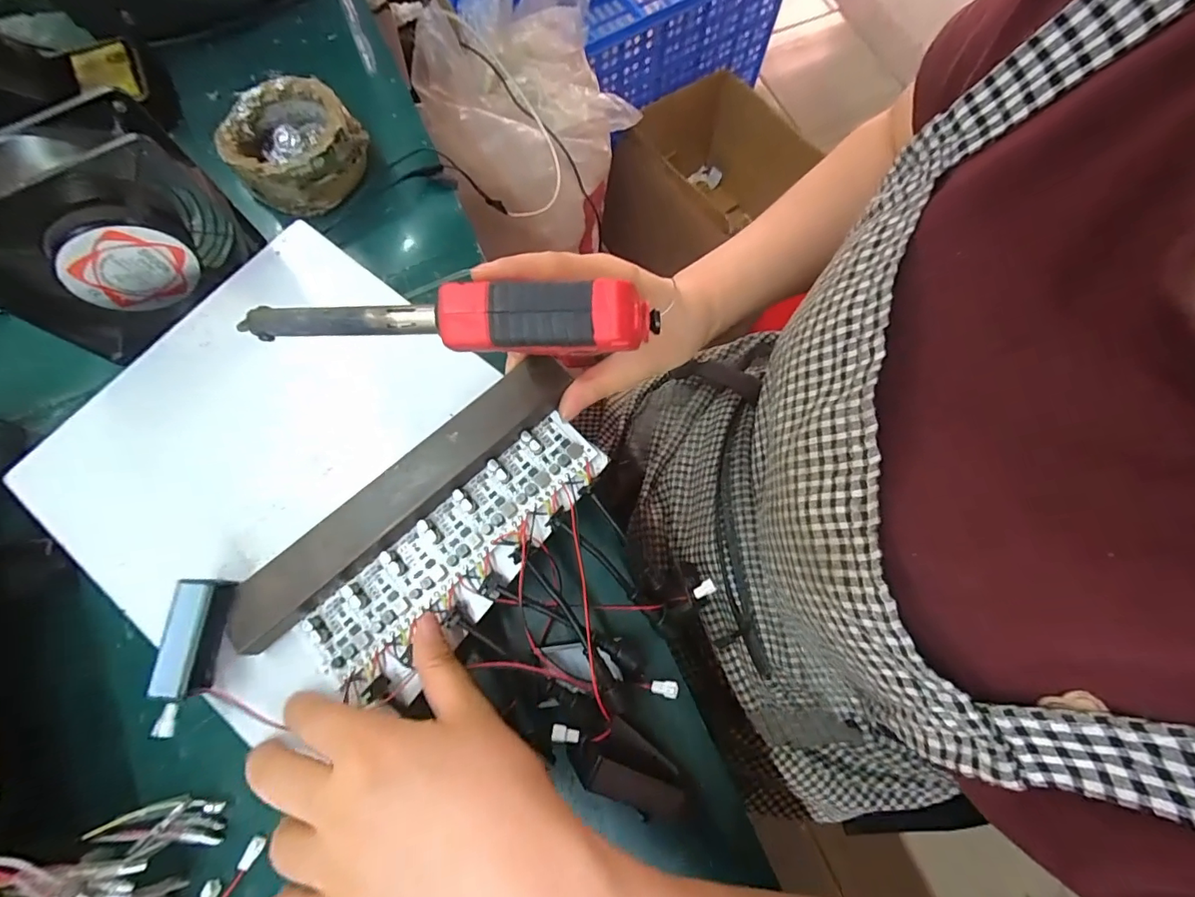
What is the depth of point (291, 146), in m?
0.33
